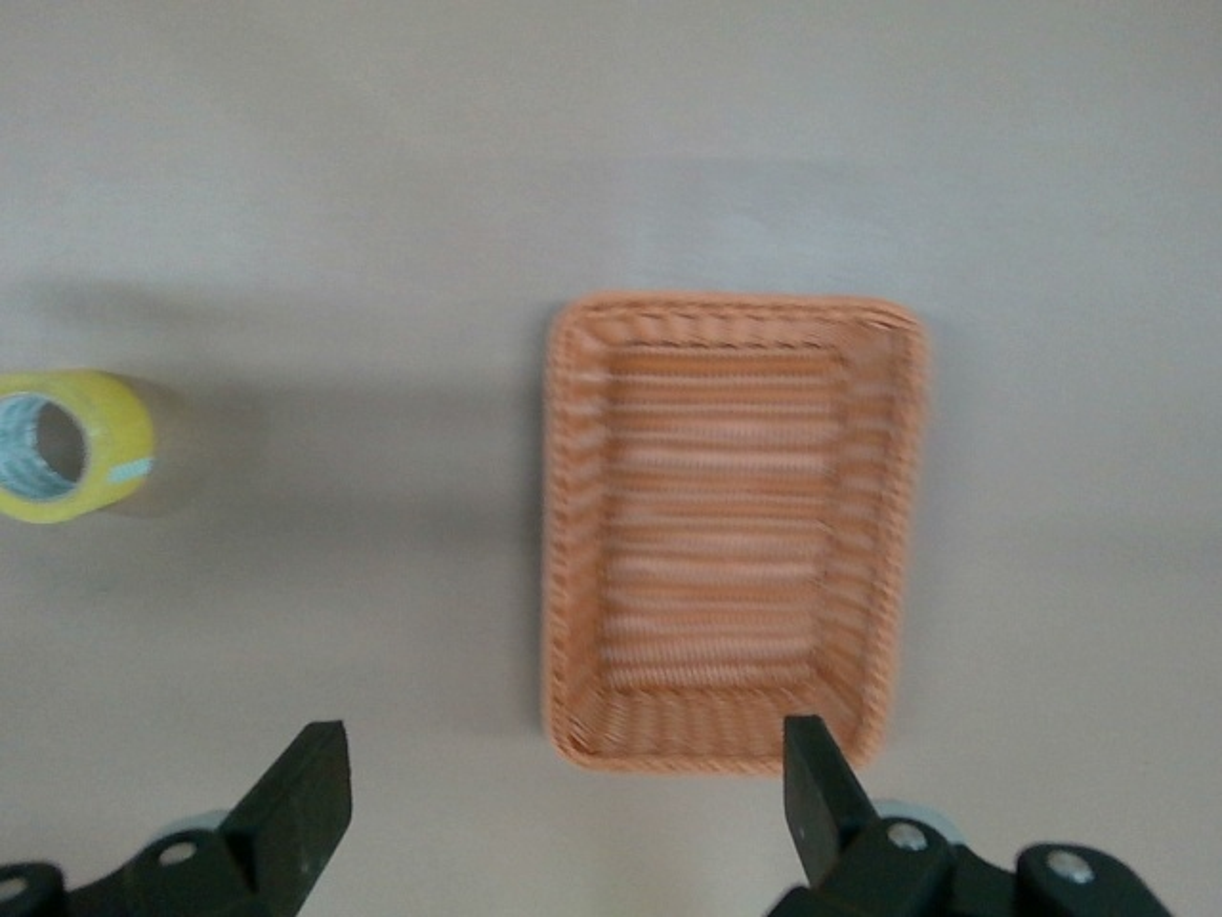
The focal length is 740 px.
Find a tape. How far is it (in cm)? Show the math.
Pixel: (44, 488)
Opposite edges: (77, 371), (77, 514)
Size in the image = 514 - 371 = 143 px
True size ≈ 10.2 cm
Distance = focal length · true size / size in the image = 740 · 10.2 / 143 = 52.8 cm
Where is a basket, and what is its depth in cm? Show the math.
Pixel: (732, 434)
Opposite edges: (725, 772), (738, 296)
Size in the image = √((738 - 725)² + (772 - 296)²) = 476 px
True size ≈ 34.1 cm
Distance = focal length · true size / size in the image = 740 · 34.1 / 476 = 53.0 cm
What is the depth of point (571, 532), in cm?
51.3
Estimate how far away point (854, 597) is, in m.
0.540
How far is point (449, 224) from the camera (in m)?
0.526
